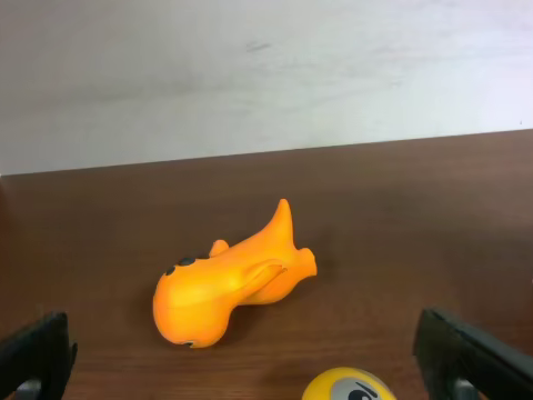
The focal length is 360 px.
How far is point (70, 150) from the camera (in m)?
0.66
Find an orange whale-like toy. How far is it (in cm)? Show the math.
Location: (250, 272)
Endpoints: (158, 326), (293, 244)
Size in the image = √((293 − 158)² + (326 − 244)²) = 158 px
Real size ≈ 12.8 cm
Distance = focal length × real size / size in the image = 360 × 12.8 / 158 = 29.2 cm
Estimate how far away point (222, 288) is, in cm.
27.5
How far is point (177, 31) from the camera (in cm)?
54.5
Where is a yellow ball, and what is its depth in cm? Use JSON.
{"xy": [343, 383], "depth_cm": 19.4}
